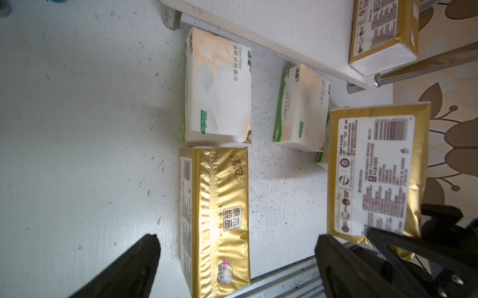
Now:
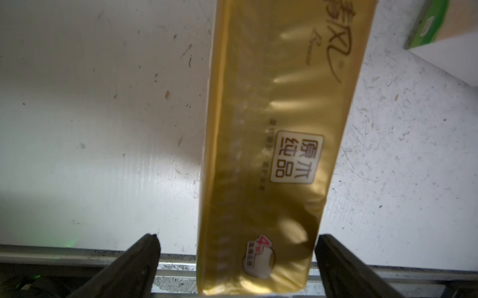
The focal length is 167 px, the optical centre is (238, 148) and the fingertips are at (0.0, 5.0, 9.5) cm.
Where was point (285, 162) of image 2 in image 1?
[228, 220]
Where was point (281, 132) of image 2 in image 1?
[224, 209]
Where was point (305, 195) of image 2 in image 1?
[239, 232]
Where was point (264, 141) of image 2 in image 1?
[218, 215]
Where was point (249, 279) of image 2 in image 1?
[222, 286]
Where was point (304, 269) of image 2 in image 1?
[247, 270]
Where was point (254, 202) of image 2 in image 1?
[218, 243]
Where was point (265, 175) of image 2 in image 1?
[221, 229]
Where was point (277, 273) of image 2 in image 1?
[235, 278]
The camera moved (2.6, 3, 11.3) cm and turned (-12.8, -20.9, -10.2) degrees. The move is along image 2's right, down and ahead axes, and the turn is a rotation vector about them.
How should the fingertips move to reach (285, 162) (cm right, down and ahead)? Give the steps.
Same point in image 1: (228, 220)
Lens distortion: small, but non-square pixels can throw off triangulation
Estimated depth: about 8.0 cm
Right of the camera = (x - centre x) * depth / focal length = (285 - 238) * 8.0 / 167 = 2.3 cm
Down from the camera = (y - centre y) * depth / focal length = (162 - 148) * 8.0 / 167 = 0.7 cm
Offset = (right, down, depth) - fingertips = (2.3, 0.7, 8.0) - (0.0, 5.0, 9.5) = (2.3, -4.3, -1.5) cm
Is that point where the fingertips would close? no
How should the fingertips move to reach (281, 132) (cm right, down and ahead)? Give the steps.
Same point in image 1: (224, 209)
Lens distortion: small, but non-square pixels can throw off triangulation
Estimated depth: about 7.6 cm
Right of the camera = (x - centre x) * depth / focal length = (281 - 238) * 7.6 / 167 = 2.0 cm
Down from the camera = (y - centre y) * depth / focal length = (132 - 148) * 7.6 / 167 = -0.7 cm
Offset = (right, down, depth) - fingertips = (2.0, -0.7, 7.6) - (0.0, 5.0, 9.5) = (2.0, -5.7, -1.9) cm
Is that point where the fingertips would close? no
